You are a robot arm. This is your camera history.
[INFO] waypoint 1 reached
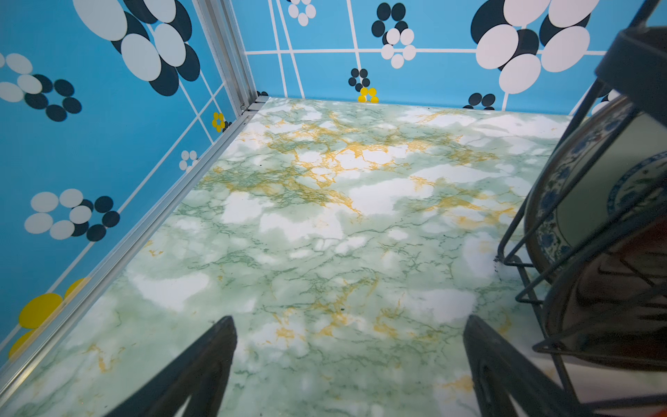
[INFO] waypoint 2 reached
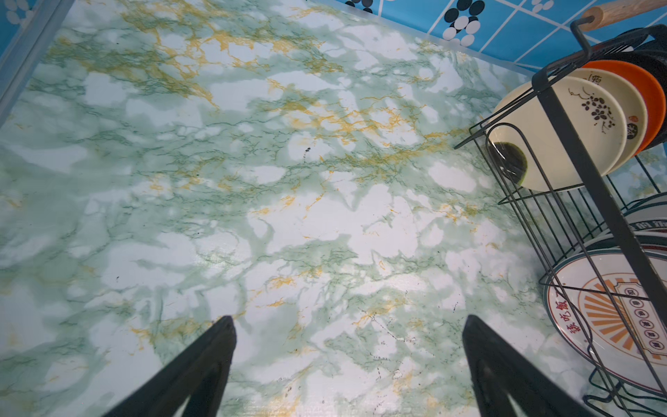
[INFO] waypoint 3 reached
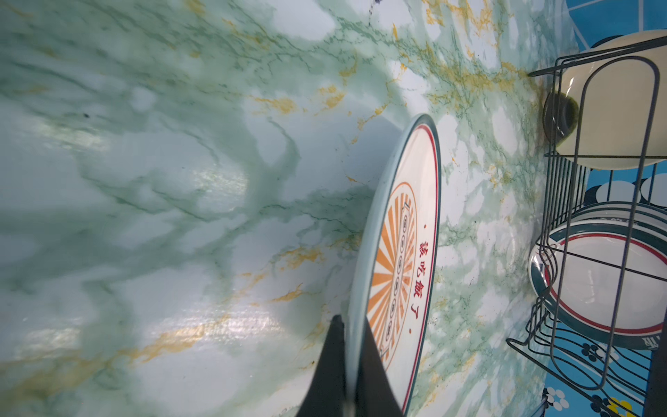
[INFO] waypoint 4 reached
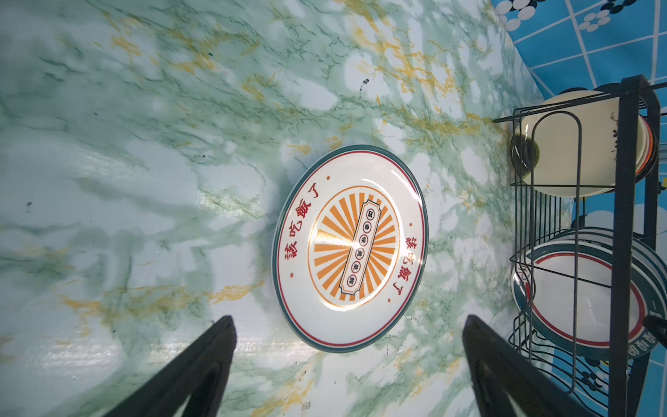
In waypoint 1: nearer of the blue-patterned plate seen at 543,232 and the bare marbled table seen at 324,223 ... The blue-patterned plate
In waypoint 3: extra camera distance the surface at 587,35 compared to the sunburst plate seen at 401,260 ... 297 millimetres
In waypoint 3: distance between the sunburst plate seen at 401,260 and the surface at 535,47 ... 357 millimetres
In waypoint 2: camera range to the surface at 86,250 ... 241 millimetres
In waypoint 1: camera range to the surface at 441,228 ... 224 millimetres
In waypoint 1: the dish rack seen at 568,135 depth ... 139 millimetres
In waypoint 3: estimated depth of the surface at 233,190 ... 116 millimetres
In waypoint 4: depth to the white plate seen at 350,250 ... 227 millimetres
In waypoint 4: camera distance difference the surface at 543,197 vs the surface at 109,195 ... 403 millimetres
